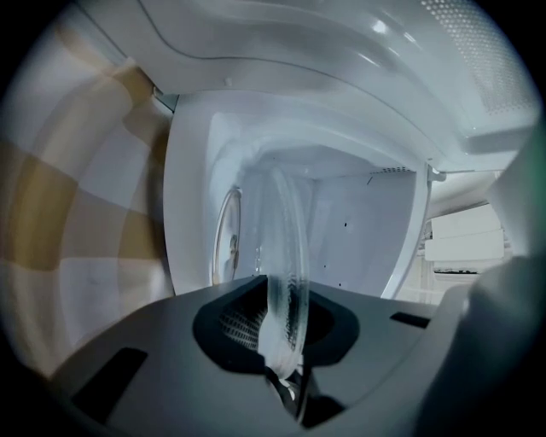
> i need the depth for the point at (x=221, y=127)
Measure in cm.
6.8 cm
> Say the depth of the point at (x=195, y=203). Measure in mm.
69 mm
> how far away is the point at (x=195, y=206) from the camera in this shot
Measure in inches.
2.7 in
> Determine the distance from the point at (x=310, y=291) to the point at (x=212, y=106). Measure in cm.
12.9 cm
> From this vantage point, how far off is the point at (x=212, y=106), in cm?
5.7 cm
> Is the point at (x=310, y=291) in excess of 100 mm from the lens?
no
